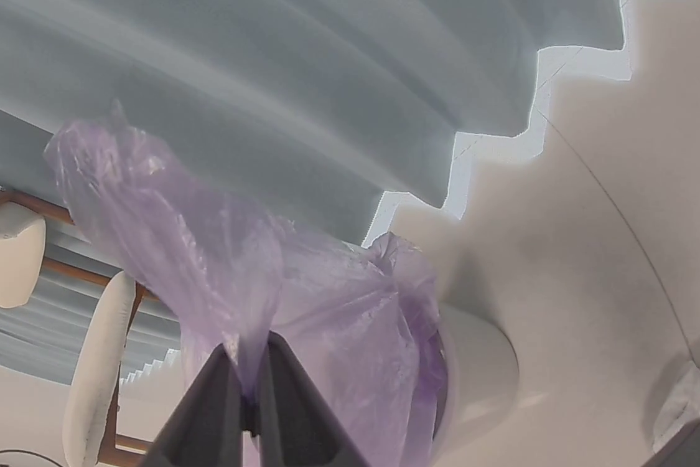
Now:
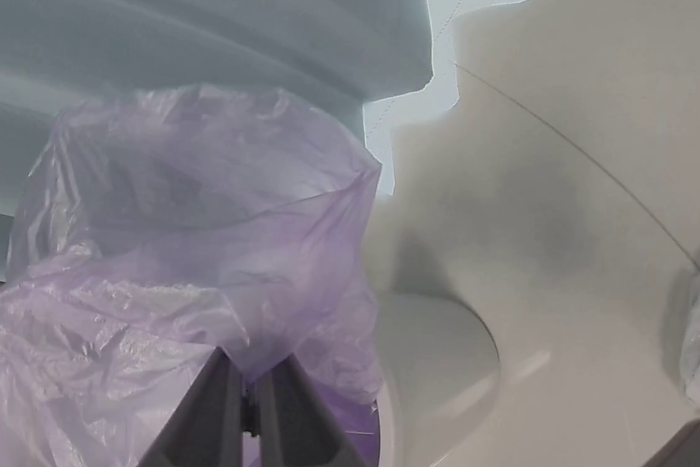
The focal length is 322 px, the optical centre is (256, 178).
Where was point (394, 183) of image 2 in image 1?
[464, 210]
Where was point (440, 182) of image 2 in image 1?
[507, 220]
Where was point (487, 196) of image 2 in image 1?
[545, 244]
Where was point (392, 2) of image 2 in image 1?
[510, 54]
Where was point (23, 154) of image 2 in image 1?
[142, 109]
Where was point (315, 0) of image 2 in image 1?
[449, 40]
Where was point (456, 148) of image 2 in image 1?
[529, 195]
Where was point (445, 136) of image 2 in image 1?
[523, 182]
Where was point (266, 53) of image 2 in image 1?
[389, 70]
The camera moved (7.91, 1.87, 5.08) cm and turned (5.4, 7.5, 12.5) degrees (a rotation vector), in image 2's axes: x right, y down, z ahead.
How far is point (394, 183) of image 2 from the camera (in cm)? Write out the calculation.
Match in image 1: (464, 210)
Lens distortion: too large to triangulate
Depth ≈ 42.7 cm
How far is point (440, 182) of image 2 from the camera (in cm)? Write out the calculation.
Match in image 1: (507, 220)
Lens distortion: too large to triangulate
Depth ≈ 36.0 cm
